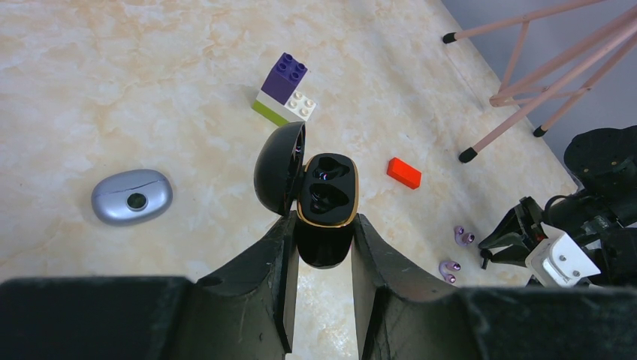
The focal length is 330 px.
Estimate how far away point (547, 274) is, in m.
0.321
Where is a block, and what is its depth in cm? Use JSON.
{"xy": [401, 172], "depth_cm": 46.0}
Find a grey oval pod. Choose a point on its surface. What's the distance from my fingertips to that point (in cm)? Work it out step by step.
Where the fingertips would meet: pixel (323, 222), depth ≈ 14.9 cm
Grey oval pod: pixel (131, 198), depth ≈ 27.8 cm
Forward = object depth - fingertip depth = 27.8 - 14.9 = 12.9 cm
Right of the fingertips ≈ -16.6 cm
Down from the fingertips ≈ -0.3 cm
Straight-line distance = sqrt(forward^2 + right^2 + down^2) = sqrt(12.9^2 + (-16.6)^2 + (-0.3)^2) = 21.0 cm
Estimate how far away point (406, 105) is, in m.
0.542
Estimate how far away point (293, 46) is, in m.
0.471
